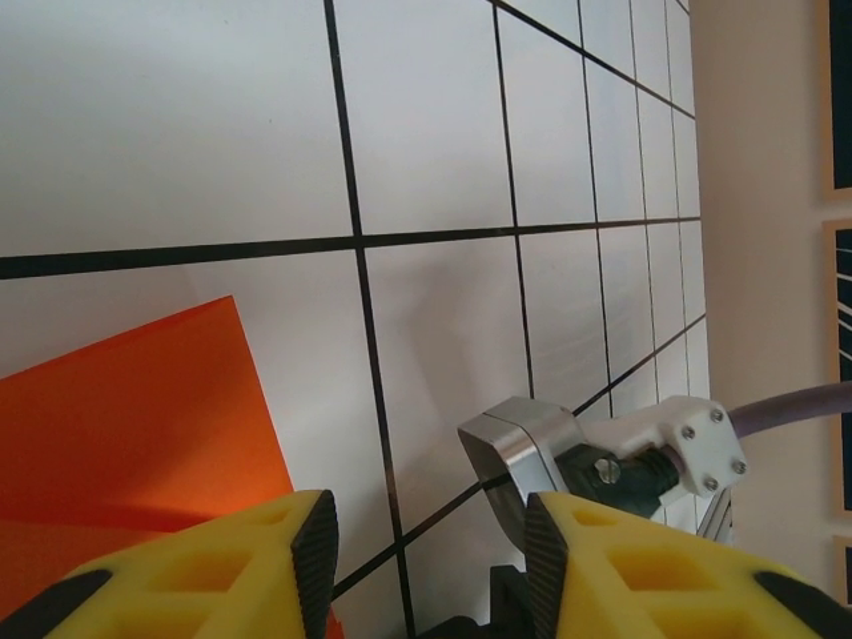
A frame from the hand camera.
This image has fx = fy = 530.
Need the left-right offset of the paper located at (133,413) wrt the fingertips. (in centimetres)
left 6.2 centimetres

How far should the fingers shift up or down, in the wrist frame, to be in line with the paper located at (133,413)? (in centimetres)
up 0.7 centimetres

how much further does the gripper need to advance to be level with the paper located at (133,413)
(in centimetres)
2.0 centimetres

